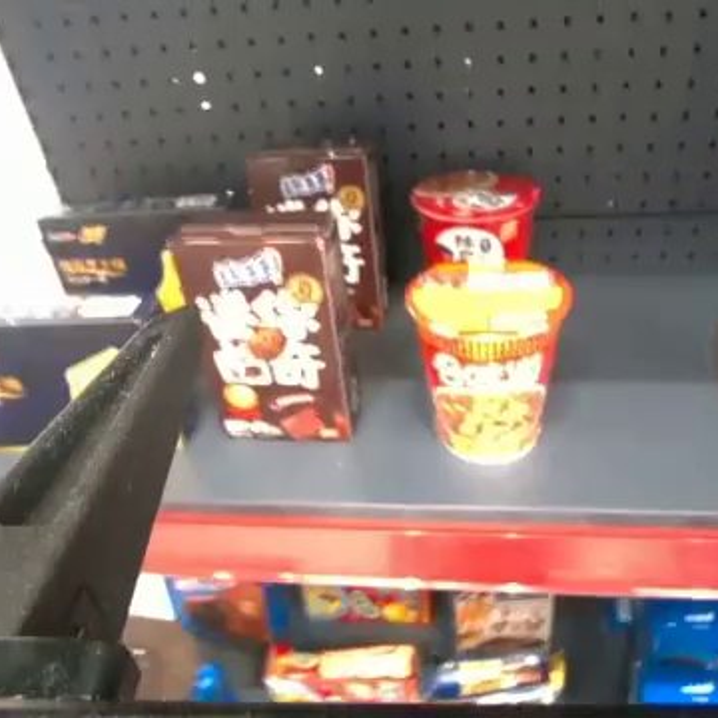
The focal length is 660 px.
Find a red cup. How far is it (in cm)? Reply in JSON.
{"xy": [487, 310], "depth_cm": 36.1}
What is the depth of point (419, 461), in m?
0.420
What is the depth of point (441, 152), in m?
0.551
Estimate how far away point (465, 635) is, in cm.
69.9
